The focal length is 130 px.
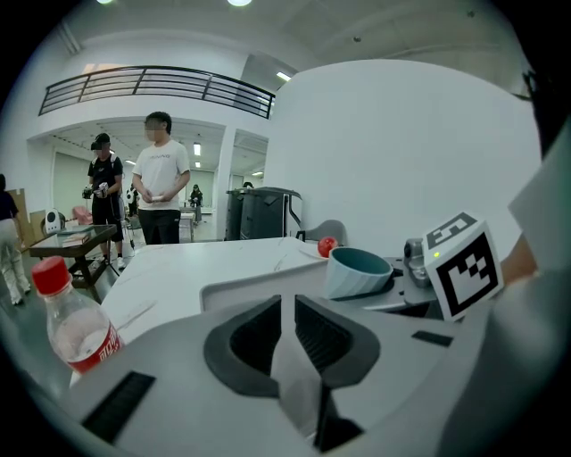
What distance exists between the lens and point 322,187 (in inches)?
64.16

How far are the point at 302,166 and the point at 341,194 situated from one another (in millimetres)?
807

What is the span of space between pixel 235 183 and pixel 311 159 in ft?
14.739

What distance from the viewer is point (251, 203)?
1.421m

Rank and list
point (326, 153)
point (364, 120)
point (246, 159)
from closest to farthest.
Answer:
point (364, 120) → point (326, 153) → point (246, 159)

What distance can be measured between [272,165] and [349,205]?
6.168 feet

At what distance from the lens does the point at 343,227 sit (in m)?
1.379

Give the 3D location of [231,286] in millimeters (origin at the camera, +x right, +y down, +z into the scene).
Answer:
(-111, 116, 249)

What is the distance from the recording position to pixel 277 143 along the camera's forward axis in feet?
7.949

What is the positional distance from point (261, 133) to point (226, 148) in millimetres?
874

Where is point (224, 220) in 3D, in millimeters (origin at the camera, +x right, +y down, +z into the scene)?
(-1272, -160, 2617)

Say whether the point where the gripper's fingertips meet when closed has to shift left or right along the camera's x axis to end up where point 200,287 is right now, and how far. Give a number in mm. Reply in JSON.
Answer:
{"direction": "left", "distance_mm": 200}

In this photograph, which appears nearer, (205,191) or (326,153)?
(326,153)

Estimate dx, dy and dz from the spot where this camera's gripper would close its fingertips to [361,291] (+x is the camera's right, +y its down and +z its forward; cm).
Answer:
(7.2, 1.3, 1.5)

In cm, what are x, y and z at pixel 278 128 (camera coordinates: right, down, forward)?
(-15.6, -204.7, 239.2)

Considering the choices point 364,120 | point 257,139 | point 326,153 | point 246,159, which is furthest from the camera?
point 246,159

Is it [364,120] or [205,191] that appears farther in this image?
[205,191]

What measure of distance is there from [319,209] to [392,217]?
0.851 meters

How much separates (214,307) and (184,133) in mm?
4396

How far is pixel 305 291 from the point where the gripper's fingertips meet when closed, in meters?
0.181

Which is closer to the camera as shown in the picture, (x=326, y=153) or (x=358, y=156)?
(x=358, y=156)

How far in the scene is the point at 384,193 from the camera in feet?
3.443

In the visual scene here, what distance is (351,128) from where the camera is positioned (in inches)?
48.23

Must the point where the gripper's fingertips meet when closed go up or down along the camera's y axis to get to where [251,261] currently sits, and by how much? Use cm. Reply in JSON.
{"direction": "down", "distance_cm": 5.5}

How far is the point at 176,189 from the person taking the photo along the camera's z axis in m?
0.900

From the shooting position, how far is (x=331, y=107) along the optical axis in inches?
54.69

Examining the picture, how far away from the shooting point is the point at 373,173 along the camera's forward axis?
3.662ft
